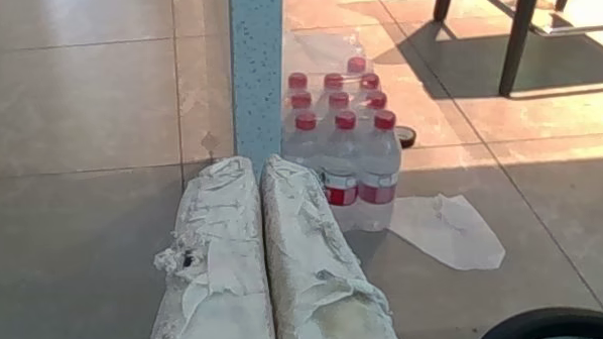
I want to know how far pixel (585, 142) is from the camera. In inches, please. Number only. 59
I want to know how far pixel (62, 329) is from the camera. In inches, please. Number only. 37
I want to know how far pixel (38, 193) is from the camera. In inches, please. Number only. 48
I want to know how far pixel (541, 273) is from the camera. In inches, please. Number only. 44
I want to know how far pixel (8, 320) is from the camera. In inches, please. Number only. 37
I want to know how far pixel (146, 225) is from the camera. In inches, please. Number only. 45
